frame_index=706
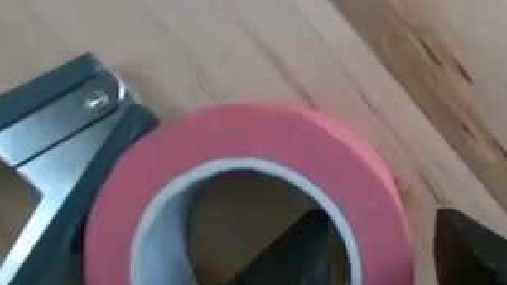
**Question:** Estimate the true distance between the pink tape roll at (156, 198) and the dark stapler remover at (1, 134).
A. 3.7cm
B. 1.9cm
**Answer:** A. 3.7cm

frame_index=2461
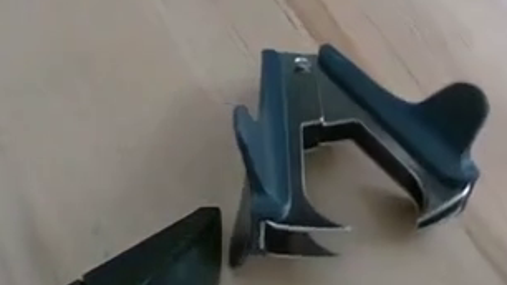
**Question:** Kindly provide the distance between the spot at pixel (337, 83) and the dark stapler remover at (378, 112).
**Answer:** 1.2cm

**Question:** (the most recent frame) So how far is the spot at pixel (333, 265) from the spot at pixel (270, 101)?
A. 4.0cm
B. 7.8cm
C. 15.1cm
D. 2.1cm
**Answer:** A. 4.0cm

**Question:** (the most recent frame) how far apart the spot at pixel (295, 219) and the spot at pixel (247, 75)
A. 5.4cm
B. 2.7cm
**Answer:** A. 5.4cm

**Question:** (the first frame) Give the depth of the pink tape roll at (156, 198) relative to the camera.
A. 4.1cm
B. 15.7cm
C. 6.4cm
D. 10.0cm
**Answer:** D. 10.0cm

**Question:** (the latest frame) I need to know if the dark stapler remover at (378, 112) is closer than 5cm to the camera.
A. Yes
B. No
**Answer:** B. No

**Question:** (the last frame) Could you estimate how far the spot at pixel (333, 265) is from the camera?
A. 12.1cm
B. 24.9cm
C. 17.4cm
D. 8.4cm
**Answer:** A. 12.1cm

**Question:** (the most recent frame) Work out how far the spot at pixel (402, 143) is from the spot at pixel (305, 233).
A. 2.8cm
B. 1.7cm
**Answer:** A. 2.8cm

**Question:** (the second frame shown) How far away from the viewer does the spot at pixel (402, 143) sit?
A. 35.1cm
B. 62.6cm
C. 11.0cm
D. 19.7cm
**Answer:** C. 11.0cm

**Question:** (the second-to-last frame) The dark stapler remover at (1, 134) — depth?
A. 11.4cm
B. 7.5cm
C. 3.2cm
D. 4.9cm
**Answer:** A. 11.4cm

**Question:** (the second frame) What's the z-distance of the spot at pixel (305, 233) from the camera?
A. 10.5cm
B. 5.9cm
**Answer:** A. 10.5cm

